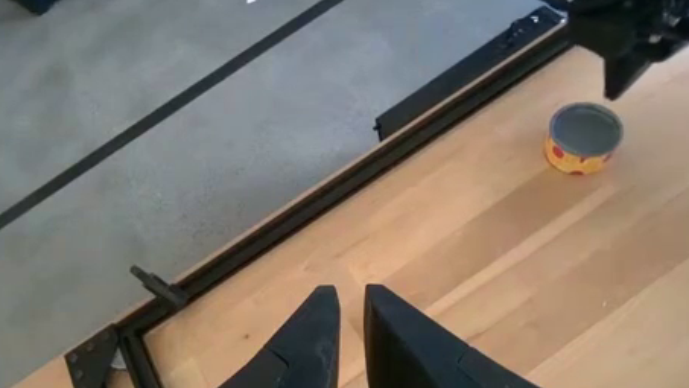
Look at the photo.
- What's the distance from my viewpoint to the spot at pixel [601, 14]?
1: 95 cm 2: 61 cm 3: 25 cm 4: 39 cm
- 4
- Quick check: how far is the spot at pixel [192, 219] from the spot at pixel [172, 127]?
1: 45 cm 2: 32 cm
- 1
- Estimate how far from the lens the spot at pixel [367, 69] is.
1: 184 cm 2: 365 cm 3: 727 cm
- 1
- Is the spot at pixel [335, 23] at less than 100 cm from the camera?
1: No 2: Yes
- 1
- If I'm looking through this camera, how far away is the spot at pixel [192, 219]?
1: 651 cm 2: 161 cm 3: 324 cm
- 2
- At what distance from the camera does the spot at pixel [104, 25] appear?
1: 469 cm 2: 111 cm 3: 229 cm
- 3
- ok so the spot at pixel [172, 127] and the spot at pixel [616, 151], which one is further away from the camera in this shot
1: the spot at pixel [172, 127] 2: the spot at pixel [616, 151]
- 1
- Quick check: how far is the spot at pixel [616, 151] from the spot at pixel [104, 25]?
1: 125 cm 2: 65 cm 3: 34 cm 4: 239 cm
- 4
